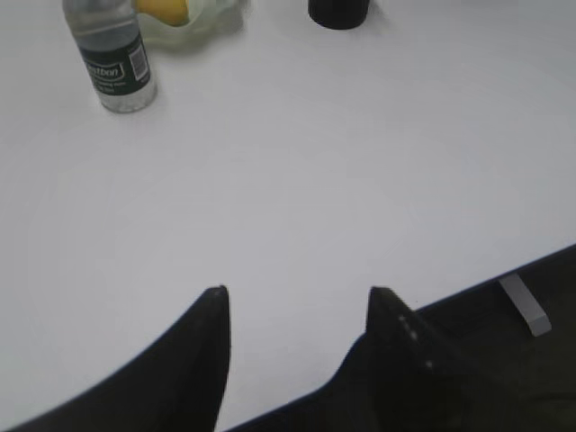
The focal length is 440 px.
Checking: how far is the point at (x=268, y=244) from my camera right now? 385 mm
What's the camera's distance to the point at (x=324, y=298)? 360 mm
Is it the point at (x=148, y=105) or the point at (x=166, y=325) that's farther from the camera? The point at (x=148, y=105)
Compared with the point at (x=269, y=144), is the point at (x=424, y=284) farther from the camera? Reply YES or NO. NO
